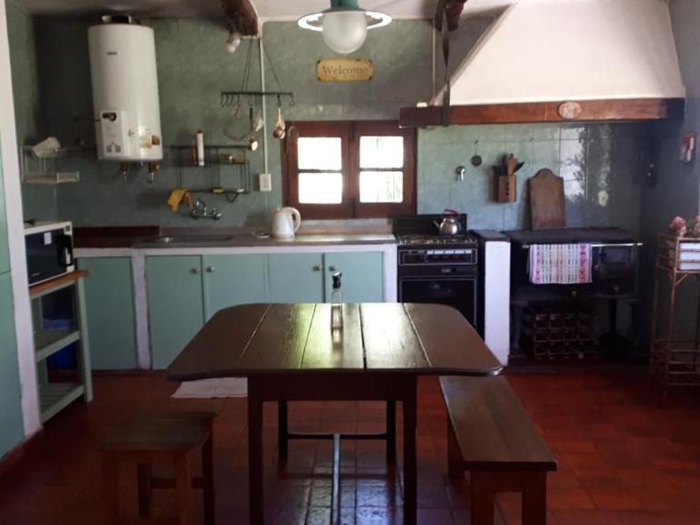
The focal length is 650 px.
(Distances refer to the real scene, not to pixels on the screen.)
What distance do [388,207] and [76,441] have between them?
2.71m

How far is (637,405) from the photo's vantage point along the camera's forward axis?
3810 millimetres

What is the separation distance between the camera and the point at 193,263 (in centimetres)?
439

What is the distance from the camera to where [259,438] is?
2.16m

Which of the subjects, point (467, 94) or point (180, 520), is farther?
point (467, 94)

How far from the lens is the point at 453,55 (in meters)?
4.81

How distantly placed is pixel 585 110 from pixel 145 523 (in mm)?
3447

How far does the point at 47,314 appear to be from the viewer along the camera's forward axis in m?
3.94

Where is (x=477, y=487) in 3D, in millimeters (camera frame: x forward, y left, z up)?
(2148, -420, -741)

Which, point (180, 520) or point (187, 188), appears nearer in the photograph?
point (180, 520)

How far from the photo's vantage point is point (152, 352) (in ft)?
14.7

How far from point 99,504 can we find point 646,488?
92.0 inches

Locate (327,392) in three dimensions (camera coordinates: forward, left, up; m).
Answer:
(2.11, 0.07, -0.42)

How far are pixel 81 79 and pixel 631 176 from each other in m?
4.11

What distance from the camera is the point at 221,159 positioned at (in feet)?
15.8

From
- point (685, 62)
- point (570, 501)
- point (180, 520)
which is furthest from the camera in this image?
point (685, 62)

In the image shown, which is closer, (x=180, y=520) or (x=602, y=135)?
(x=180, y=520)

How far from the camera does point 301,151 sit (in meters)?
4.90

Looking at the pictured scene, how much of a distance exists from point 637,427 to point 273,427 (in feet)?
6.38

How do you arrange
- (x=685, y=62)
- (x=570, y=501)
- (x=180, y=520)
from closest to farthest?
(x=180, y=520)
(x=570, y=501)
(x=685, y=62)

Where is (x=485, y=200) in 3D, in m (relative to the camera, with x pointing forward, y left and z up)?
(4.92, -1.02, 0.47)

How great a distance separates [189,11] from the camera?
456cm

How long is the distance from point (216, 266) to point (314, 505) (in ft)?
6.99
